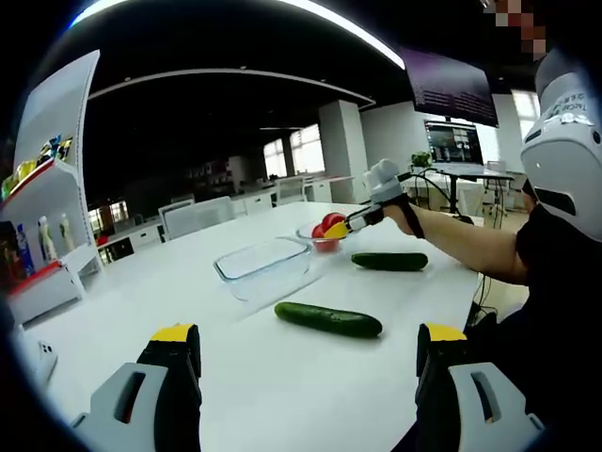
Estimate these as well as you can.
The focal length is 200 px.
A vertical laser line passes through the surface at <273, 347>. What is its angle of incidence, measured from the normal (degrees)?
approx. 0 deg
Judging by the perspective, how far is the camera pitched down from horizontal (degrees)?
approx. 15 deg
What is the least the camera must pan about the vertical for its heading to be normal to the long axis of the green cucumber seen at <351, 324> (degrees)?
approx. 30 deg
